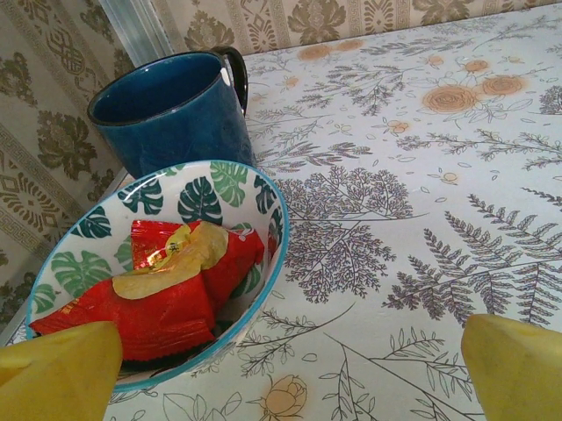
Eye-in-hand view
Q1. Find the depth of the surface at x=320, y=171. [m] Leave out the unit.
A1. 0.250

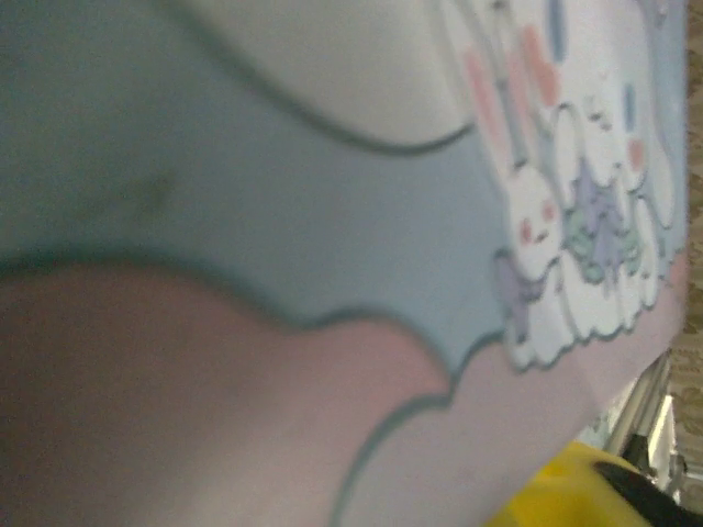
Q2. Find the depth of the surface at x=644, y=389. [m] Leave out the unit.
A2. 0.448

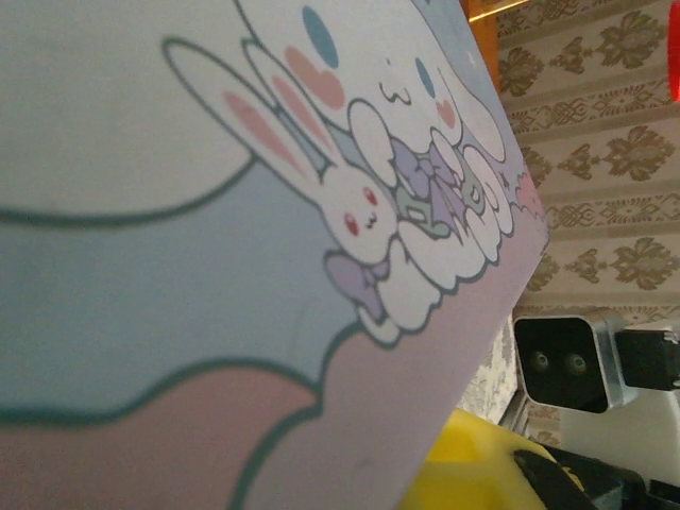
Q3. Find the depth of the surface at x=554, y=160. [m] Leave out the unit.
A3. 0.572

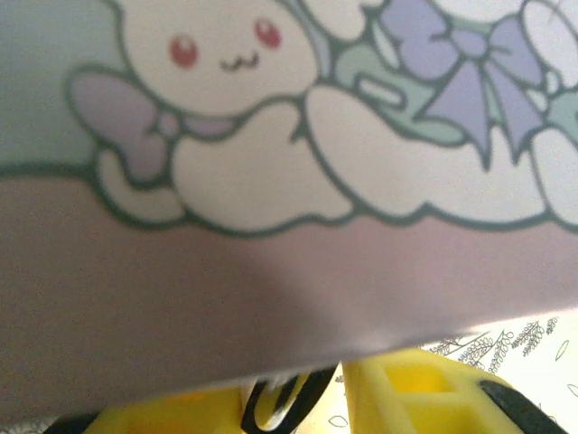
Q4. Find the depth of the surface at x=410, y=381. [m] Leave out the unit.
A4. 0.074

